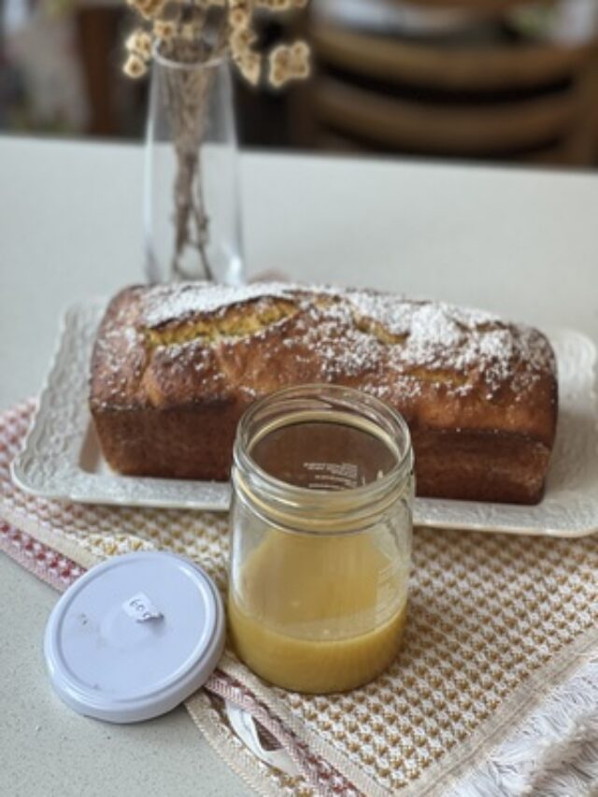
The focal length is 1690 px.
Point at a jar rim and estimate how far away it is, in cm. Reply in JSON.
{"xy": [323, 495], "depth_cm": 77.2}
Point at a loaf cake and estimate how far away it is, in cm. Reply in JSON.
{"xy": [321, 339], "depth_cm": 91.4}
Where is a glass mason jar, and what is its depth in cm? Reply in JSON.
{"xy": [320, 536], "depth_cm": 78.5}
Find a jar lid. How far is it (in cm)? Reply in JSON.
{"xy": [134, 637], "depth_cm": 82.0}
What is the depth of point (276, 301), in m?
0.935
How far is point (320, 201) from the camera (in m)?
1.212
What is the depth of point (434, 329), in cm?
92.1
